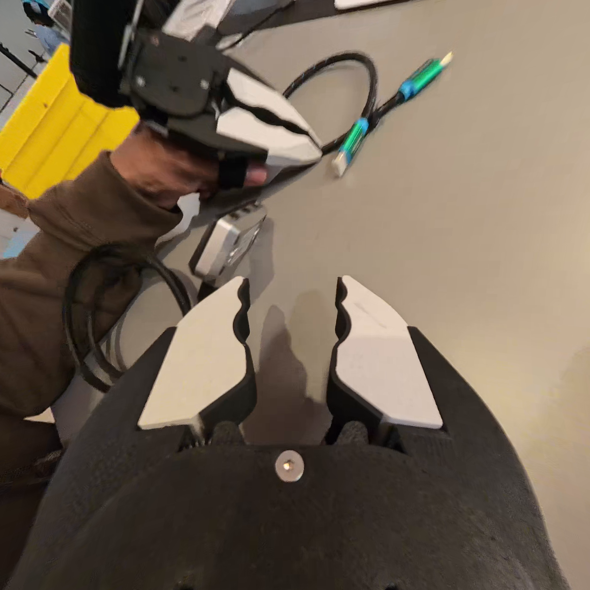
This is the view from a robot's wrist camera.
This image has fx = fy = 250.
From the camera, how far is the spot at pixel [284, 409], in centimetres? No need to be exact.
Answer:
17 cm
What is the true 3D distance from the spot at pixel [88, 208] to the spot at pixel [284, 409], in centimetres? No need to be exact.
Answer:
24 cm
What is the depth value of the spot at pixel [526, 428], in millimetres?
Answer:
117 mm
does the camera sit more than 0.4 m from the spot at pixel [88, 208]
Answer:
No
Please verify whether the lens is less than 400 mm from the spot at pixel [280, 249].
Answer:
Yes
